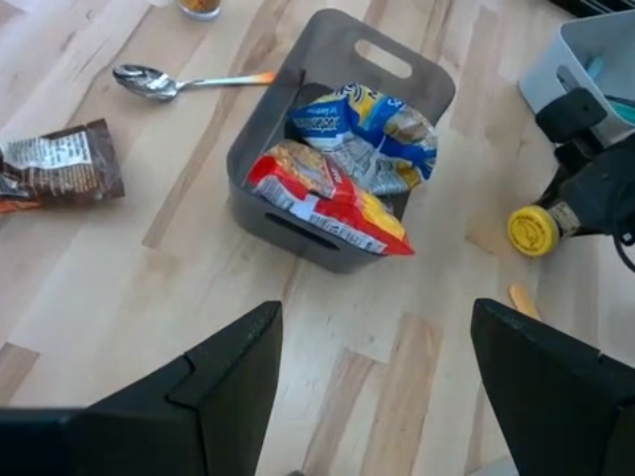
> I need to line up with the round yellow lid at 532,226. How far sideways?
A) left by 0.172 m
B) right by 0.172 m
B
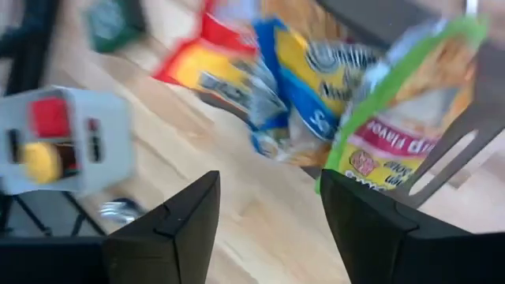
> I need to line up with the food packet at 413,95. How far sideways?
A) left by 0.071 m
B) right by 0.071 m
B
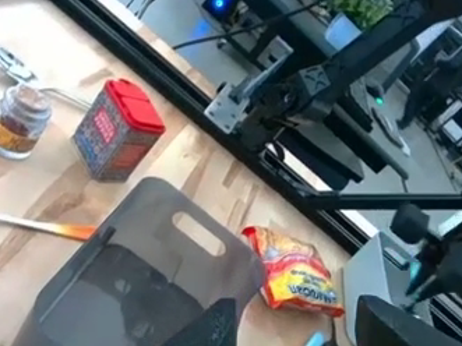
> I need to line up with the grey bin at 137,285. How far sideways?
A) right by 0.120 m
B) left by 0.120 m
B
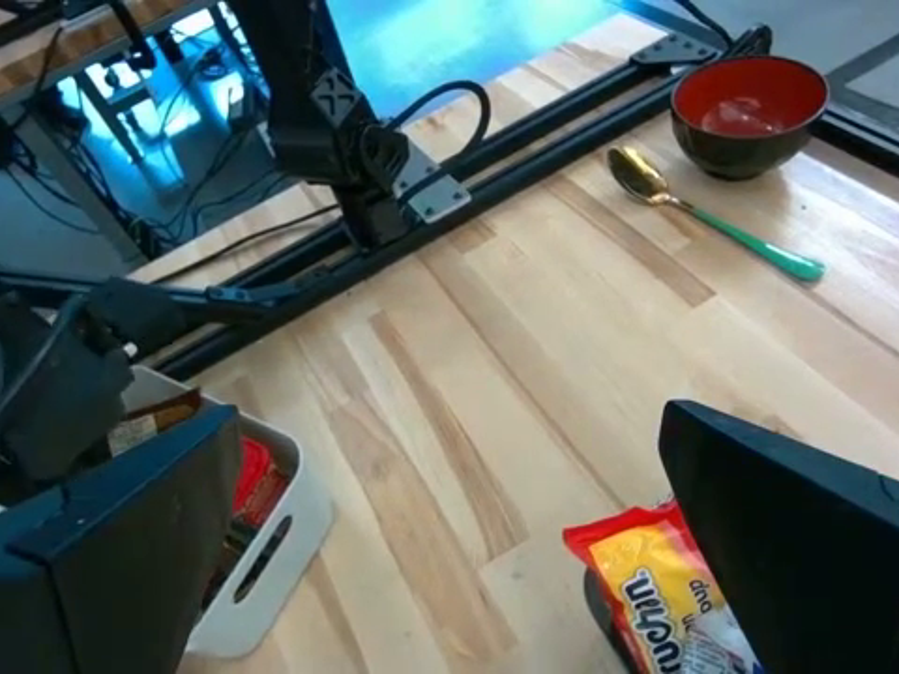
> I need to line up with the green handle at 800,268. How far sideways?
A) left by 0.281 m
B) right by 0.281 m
B
